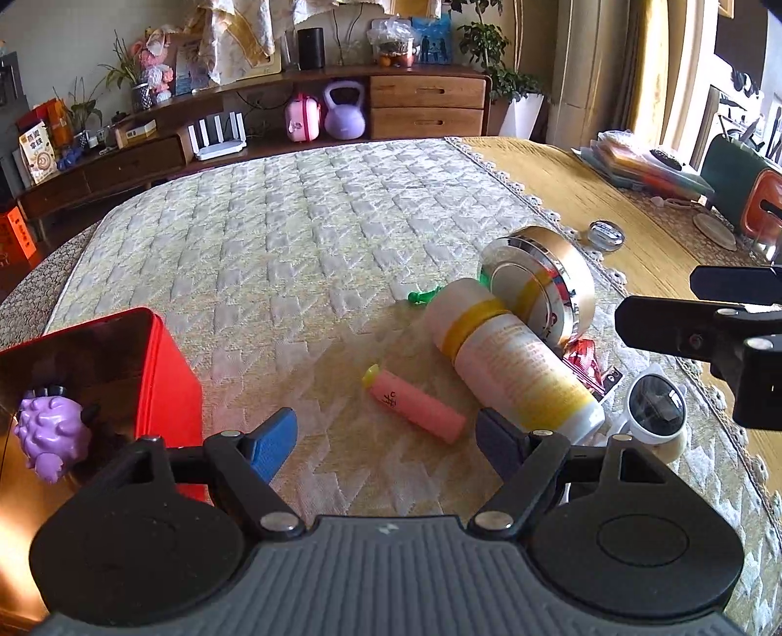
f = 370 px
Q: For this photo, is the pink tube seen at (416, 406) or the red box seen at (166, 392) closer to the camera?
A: The red box
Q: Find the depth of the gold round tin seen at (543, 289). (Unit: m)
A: About 0.178 meters
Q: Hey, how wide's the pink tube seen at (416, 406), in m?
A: About 0.017 meters
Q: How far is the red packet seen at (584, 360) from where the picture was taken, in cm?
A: About 18.5 centimeters
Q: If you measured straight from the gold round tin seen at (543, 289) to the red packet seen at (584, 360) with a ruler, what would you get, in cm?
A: About 4.9 centimeters
